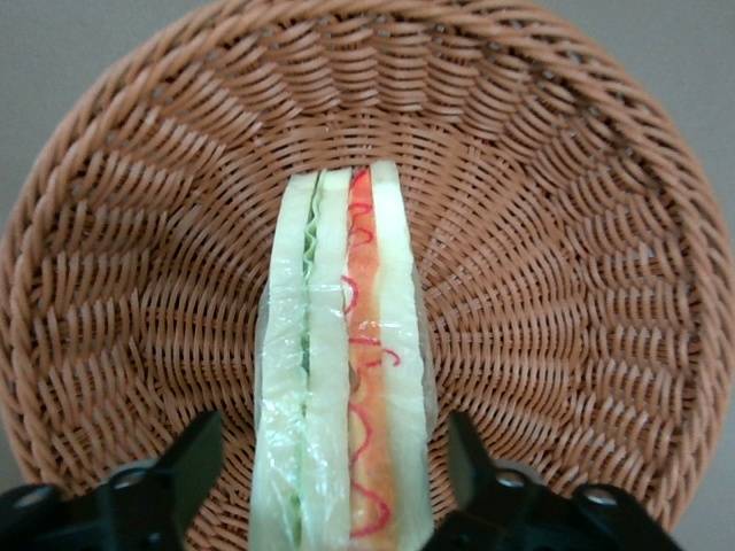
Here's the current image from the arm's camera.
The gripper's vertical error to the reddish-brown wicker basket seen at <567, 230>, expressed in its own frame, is 68 millimeters up.
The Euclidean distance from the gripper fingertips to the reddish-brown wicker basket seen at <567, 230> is 141 millimeters.
